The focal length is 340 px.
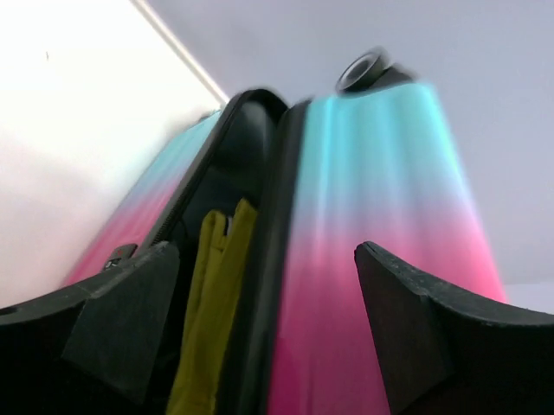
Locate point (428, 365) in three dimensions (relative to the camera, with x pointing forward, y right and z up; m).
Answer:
(0.082, 0.037, -0.039)

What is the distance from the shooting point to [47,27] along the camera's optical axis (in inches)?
11.25

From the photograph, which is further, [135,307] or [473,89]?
[473,89]

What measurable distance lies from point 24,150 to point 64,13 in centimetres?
14.5

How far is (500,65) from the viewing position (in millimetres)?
405

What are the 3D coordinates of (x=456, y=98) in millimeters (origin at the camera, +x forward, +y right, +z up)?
(451, 243, 154)

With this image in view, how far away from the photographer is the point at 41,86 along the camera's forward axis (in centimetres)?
27.1

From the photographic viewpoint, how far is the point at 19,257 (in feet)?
0.76

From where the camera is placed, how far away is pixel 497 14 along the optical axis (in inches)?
14.16

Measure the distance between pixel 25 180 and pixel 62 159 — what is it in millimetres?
35

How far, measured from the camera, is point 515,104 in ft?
1.46

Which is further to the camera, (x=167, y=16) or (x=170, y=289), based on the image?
(x=167, y=16)

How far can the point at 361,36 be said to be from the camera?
1.304ft

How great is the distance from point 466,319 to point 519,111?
0.51m

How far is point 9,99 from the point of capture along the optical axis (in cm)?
24.8

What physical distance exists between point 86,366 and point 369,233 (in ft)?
0.42
